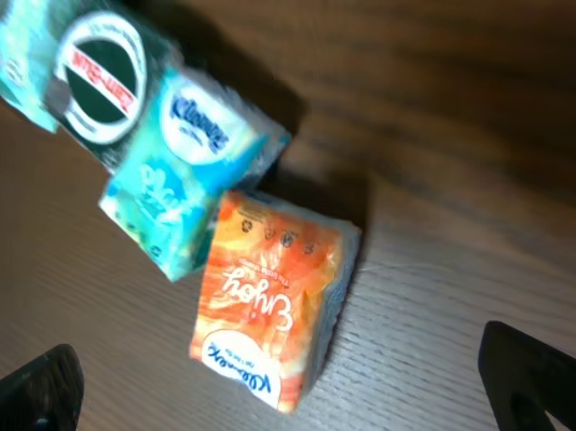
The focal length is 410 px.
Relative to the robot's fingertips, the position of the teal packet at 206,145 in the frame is higher.
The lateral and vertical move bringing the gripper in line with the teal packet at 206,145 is 23 mm to the left and 35 mm up.
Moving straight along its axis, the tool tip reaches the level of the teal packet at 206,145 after 78 mm.
